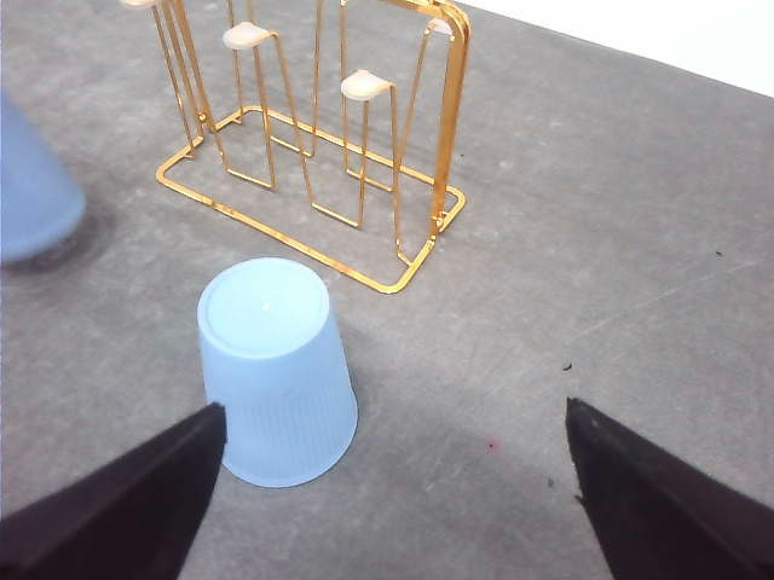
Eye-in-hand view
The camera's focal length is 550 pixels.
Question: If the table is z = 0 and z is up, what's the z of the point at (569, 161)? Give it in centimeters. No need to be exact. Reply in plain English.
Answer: Measured up from the table, the point at (569, 161) is at 0 cm.

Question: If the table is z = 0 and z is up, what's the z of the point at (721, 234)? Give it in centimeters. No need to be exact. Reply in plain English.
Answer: The point at (721, 234) is 0 cm above the table.

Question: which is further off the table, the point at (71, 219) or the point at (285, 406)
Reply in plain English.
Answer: Of the point at (71, 219) and the point at (285, 406), the point at (285, 406) is higher.

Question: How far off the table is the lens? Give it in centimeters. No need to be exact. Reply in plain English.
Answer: The camera is 30 cm above the table.

